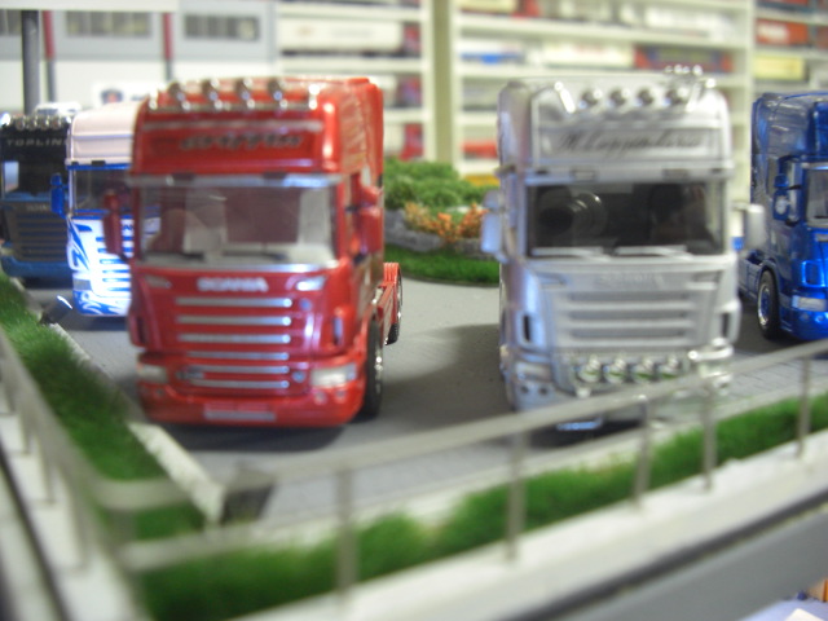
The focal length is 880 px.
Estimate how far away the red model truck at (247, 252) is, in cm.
23.3
